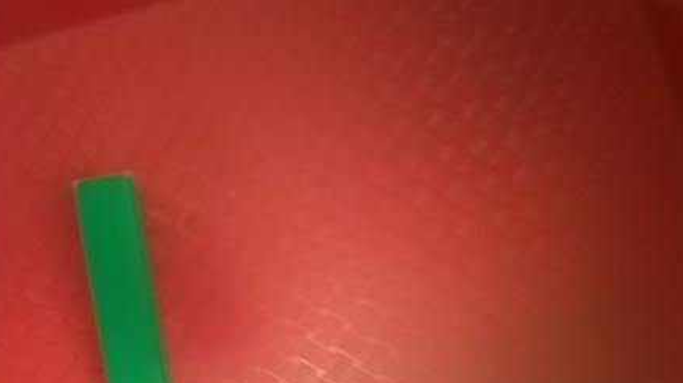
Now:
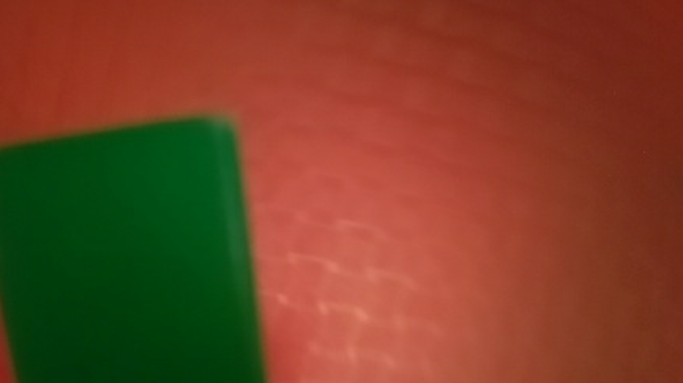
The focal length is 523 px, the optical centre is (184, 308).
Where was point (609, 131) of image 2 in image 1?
[589, 301]
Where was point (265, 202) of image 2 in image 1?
[339, 254]
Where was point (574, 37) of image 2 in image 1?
[586, 228]
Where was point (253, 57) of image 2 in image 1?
[367, 159]
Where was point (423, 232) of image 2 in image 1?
[436, 317]
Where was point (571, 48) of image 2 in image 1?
[581, 234]
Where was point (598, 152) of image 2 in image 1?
[576, 312]
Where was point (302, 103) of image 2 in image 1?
[387, 200]
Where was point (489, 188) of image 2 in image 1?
[491, 306]
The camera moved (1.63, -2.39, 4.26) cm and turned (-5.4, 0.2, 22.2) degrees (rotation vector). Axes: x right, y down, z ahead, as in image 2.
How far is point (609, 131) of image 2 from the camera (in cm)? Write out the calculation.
In image 1: (589, 301)
Lens distortion: too large to triangulate
Estimated depth ≈ 11.2 cm
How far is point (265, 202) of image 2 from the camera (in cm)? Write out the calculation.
In image 1: (339, 254)
Lens distortion: small
Corrected for the turn = (339, 254) rotated by (5.4, -0.2, -22.2) degrees = (298, 149)
Shift in y = 149 − 202 = -53 px
Pixels from centre = 149 − 308 = -159 px
Depth = (focal length × move down − pixels from centre × move ahead) / shift = (523 × (-2.39) − (-159) × 4.26) / (-53) = (-1249.97 − (-677.34)) / (-53) = -572.63 / (-53) = 10.8 cm
